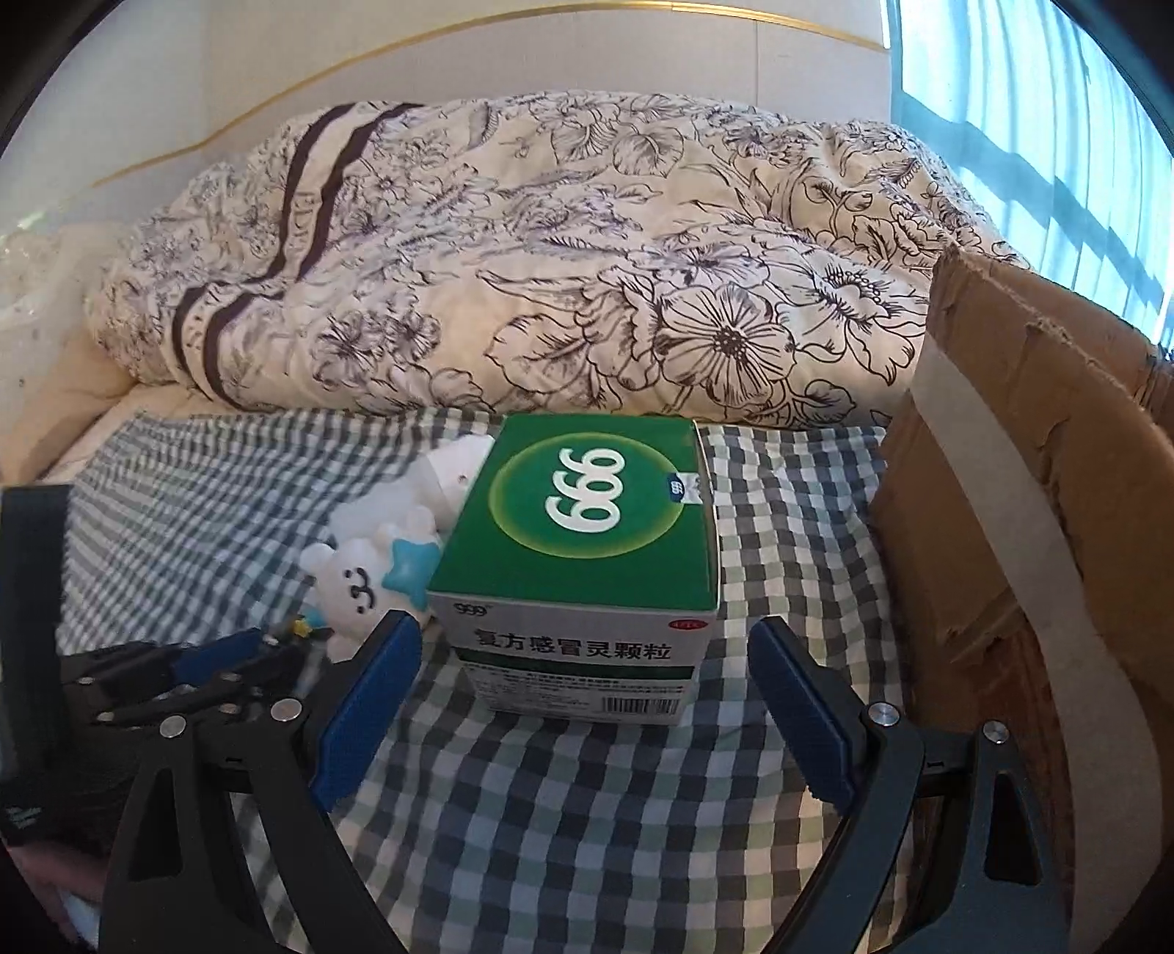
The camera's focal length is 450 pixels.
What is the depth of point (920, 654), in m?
0.137
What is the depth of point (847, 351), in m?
0.250
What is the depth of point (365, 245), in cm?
44.5
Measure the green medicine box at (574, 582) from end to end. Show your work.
Physical span ≈ 11.2 cm
Edge pixels: (568, 718), (582, 414)
Apparent span = √((582 - 568)² + (718 - 414)²) = 304 px
